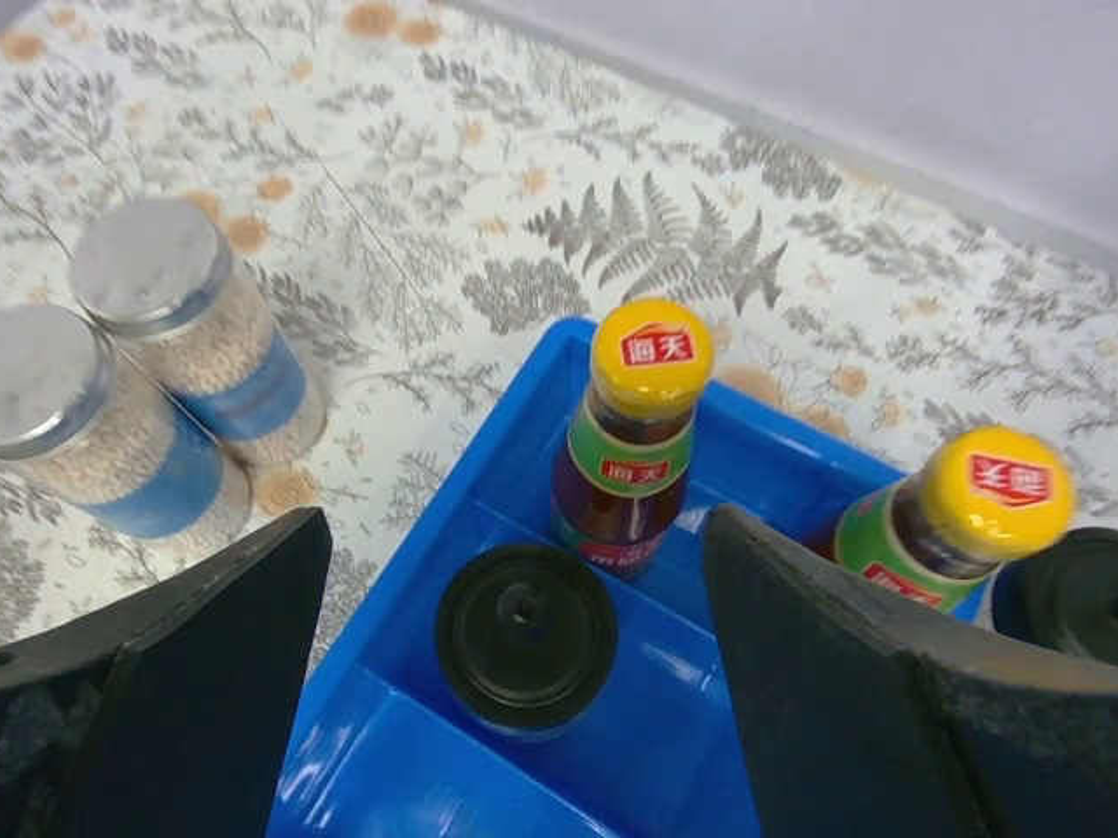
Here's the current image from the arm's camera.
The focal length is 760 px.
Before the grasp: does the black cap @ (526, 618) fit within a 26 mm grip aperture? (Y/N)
N
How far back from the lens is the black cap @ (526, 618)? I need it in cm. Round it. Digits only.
23
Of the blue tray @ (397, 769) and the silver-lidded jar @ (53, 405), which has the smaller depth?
silver-lidded jar
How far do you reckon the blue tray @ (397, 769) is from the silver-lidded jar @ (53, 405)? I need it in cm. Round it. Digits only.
21
